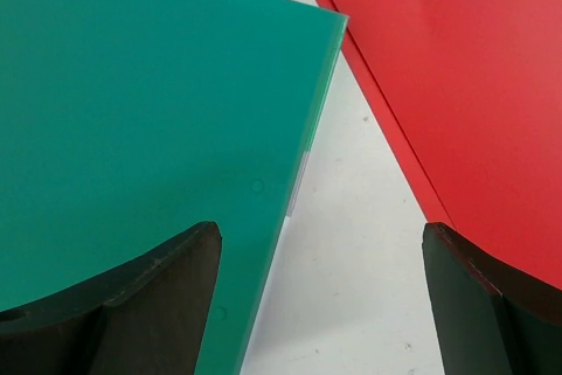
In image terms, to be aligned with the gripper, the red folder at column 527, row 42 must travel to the left.
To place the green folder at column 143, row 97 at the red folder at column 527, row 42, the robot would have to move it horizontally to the right in the image.
